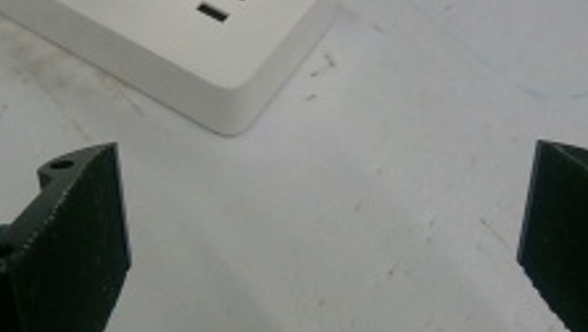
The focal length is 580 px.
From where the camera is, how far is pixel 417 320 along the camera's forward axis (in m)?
0.195

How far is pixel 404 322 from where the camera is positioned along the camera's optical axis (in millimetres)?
194

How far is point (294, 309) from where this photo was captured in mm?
192

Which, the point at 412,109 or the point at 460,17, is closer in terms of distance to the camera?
the point at 412,109

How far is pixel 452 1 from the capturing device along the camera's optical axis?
0.921 ft

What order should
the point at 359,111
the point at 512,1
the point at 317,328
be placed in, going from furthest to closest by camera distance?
the point at 512,1 → the point at 359,111 → the point at 317,328

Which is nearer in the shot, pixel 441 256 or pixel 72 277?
pixel 72 277

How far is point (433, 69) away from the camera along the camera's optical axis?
25.7cm

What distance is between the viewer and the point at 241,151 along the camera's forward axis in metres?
0.224

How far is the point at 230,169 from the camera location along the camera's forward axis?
0.718ft

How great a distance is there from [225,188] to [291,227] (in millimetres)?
29

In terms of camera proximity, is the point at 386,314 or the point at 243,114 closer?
the point at 386,314

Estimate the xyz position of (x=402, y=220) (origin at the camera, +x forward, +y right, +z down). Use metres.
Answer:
(0.215, 0.040, 0.021)

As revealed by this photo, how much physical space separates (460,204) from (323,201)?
0.174 feet

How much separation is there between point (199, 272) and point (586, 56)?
0.663 feet

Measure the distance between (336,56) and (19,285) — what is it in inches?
7.96

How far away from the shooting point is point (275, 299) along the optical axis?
0.194 meters

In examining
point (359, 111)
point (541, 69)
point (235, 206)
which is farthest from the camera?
point (541, 69)

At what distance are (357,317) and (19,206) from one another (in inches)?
4.96

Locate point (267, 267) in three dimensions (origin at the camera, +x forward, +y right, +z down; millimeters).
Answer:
(199, -9, 36)

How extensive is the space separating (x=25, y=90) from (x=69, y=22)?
34mm

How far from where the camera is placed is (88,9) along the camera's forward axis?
216mm

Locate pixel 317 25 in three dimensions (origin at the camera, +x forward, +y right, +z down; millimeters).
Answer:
(245, 10, -58)
